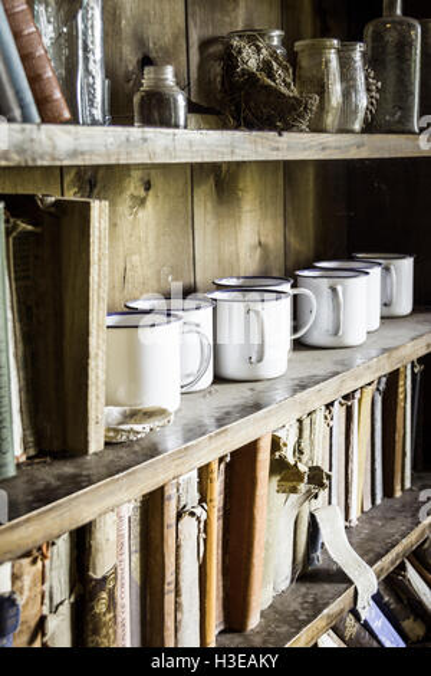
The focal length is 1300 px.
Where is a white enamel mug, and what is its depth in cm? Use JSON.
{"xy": [252, 334], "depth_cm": 129.2}
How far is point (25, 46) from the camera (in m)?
1.02
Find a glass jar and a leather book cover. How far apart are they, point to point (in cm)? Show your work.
Glass jar: at (321, 81), depth ≈ 138.2 cm
Leather book cover: at (247, 532), depth ≈ 128.3 cm
Gap across the image ≈ 47.4 cm
Depth gap = 138.2 - 128.3 = 9.9 cm
Distance = √(gap across the image² + depth gap²) = √(47.4² + 9.9²) = 48.4 cm
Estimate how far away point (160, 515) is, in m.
1.16
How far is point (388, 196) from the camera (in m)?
1.72
